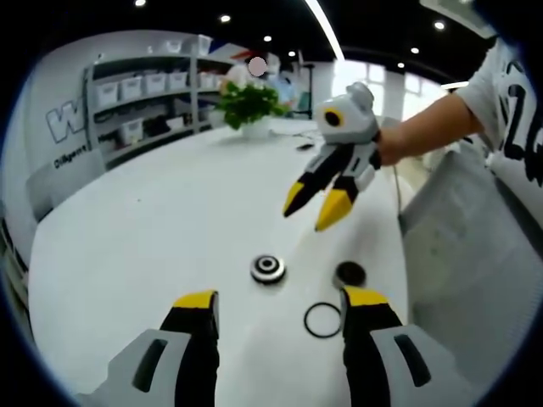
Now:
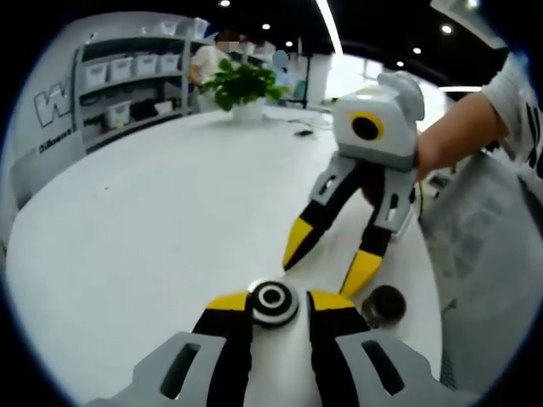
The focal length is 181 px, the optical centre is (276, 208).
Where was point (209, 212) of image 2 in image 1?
[228, 216]
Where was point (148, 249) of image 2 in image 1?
[183, 242]
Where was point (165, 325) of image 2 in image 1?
[198, 286]
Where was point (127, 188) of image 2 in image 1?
[158, 200]
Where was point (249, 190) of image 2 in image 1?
[257, 199]
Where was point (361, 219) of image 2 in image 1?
hidden
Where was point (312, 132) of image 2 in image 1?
[313, 145]
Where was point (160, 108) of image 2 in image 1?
[172, 124]
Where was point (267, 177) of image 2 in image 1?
[271, 189]
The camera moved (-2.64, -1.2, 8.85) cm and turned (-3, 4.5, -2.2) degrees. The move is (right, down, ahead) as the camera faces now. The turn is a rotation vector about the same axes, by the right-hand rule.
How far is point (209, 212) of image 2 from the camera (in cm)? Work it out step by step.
Same point in image 1: (228, 216)
Lens distortion: small
Without the rotation = (228, 216) rotated by (3, -4.5, 2.2) degrees = (212, 204)
Disparity in y = 204 - 212 = -8 px, too small to triangulate
Estimated depth: about 22.9 cm
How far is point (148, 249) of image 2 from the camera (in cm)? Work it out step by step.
Same point in image 1: (183, 242)
Lens distortion: too large to triangulate
Estimated depth: about 16.4 cm
